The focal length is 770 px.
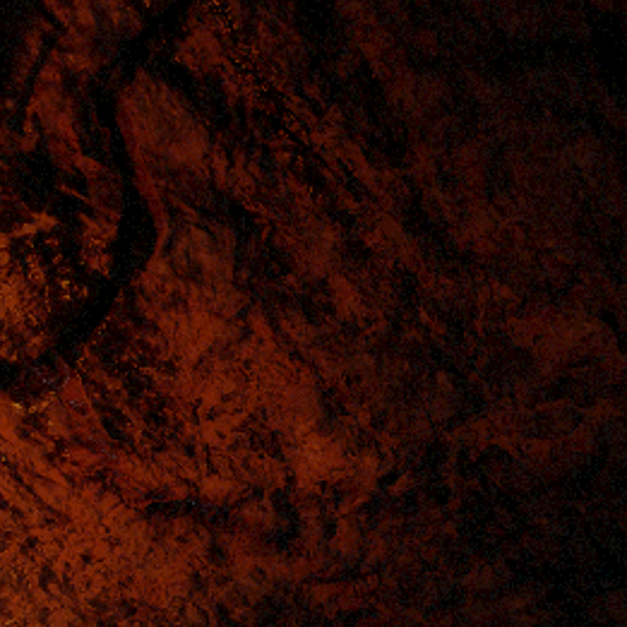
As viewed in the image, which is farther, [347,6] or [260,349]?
[260,349]

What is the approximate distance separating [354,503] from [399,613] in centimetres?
51

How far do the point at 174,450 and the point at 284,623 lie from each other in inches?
29.3

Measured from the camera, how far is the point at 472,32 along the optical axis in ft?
7.18

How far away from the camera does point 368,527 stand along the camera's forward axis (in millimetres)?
2541

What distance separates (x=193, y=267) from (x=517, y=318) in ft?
3.20

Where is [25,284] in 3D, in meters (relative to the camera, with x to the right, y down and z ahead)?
(-0.82, -0.06, 2.50)

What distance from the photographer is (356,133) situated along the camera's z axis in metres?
2.32

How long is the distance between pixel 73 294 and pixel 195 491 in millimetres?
726

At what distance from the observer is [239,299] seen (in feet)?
7.96

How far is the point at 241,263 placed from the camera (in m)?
2.41

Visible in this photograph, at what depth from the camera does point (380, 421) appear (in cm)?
242

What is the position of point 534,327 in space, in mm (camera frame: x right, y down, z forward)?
(666, 45, 2259)

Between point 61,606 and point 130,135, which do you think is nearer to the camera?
point 130,135

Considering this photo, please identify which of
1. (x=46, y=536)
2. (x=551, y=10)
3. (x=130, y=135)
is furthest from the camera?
(x=46, y=536)

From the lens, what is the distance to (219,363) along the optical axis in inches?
98.0

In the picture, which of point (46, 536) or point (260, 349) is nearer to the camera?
point (260, 349)

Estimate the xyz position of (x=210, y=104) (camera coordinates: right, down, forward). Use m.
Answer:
(-0.27, -0.57, 2.40)

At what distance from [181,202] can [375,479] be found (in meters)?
1.02

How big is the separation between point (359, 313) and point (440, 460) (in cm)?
54

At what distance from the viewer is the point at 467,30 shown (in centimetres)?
219

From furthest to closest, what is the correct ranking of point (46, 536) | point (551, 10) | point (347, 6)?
point (46, 536), point (347, 6), point (551, 10)

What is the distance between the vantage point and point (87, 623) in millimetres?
2763
